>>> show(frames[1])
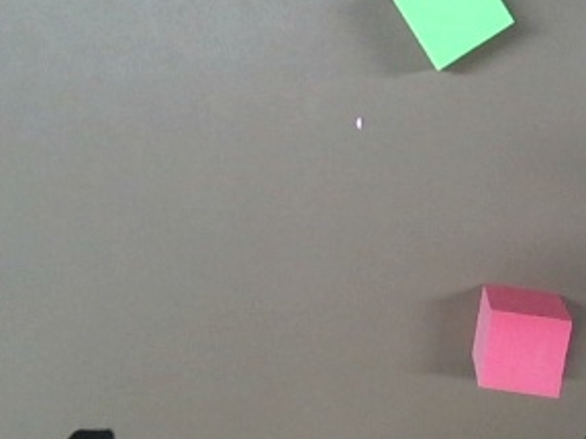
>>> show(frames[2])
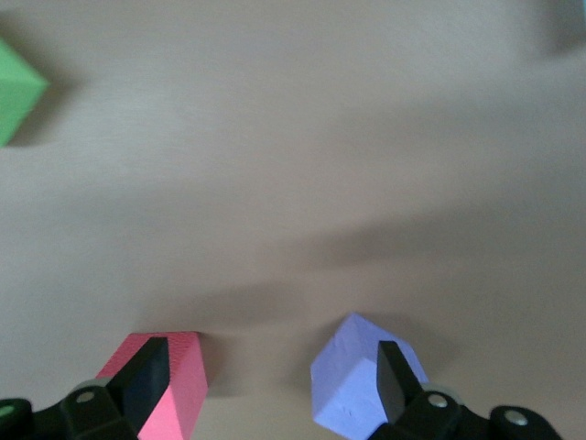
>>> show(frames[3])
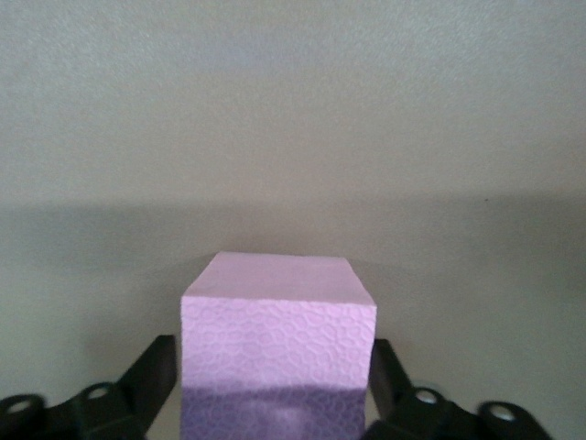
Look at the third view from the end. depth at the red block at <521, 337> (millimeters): 556
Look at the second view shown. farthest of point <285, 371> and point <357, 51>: point <285, 371>
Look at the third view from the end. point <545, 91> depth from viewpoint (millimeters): 576
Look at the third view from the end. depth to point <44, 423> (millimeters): 694
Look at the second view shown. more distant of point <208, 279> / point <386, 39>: point <208, 279>
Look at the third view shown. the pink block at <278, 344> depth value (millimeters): 112
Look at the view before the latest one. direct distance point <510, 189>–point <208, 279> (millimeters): 235
